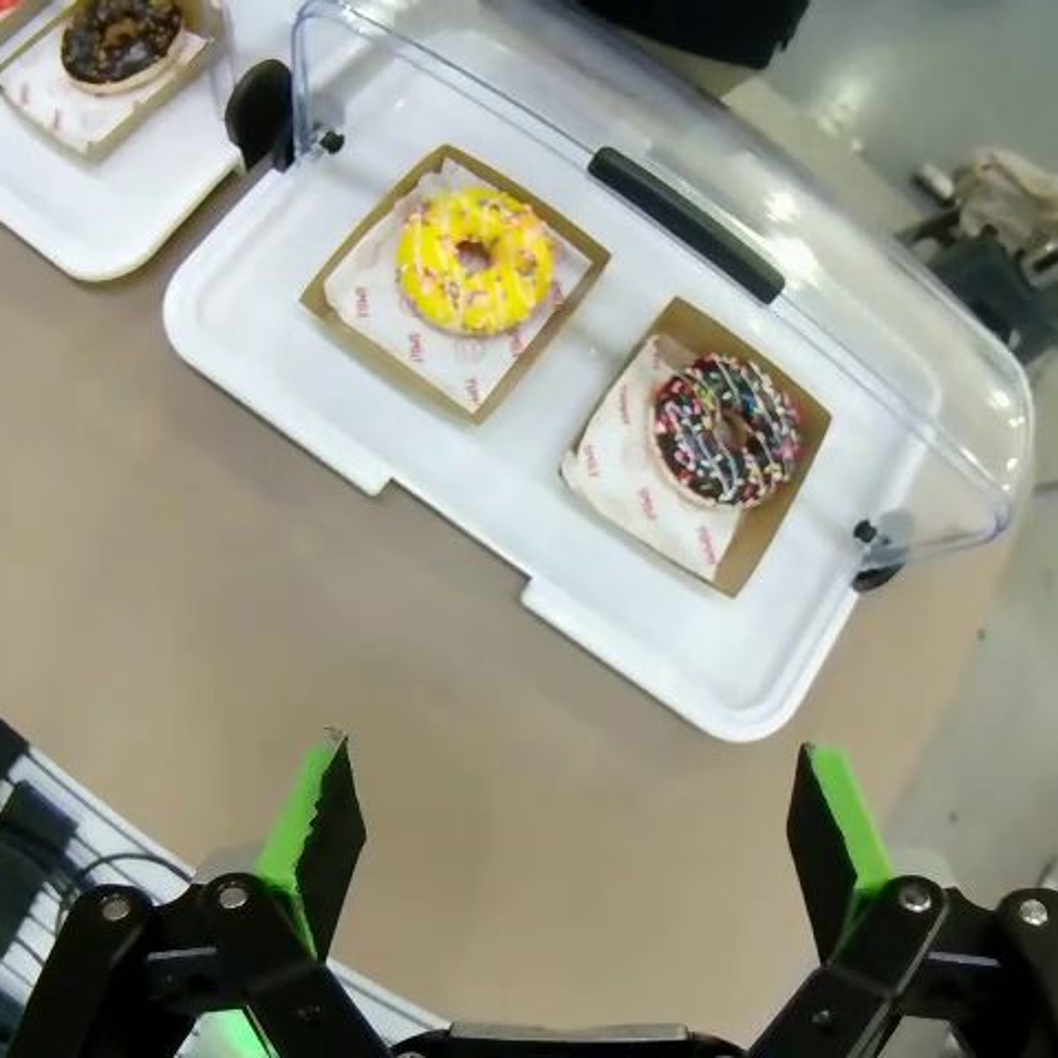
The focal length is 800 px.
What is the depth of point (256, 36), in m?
0.45
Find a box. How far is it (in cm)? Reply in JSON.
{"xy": [386, 362], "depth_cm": 46.0}
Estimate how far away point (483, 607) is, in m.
0.47
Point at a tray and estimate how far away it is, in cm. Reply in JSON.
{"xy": [735, 662], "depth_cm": 48.1}
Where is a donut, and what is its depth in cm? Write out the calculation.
Position in the image: (488, 292)
Endpoints: (397, 261), (554, 261)
Size in pixels = 554 − 397 = 157 px
Real size ≈ 9.3 cm
Depth = focal length × real size ÷ size in pixels = 800 × 9.3 ÷ 157 = 47.4 cm
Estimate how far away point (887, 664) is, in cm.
51.8
